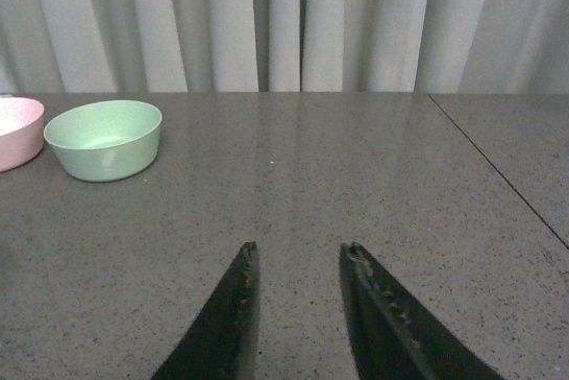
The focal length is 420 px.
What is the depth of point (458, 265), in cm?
30.8
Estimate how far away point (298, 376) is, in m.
0.234
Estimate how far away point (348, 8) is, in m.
0.566
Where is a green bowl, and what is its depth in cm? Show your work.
Position in the image: (113, 152)
Edges: (53, 147), (158, 134)
Apparent size = sqrt((158 - 53)^2 + (147 - 134)^2) = 106 px
Real size: about 9.8 cm
Distance from the camera = focal length * real size / apparent size = 420 * 9.8 / 106 = 38.8 cm
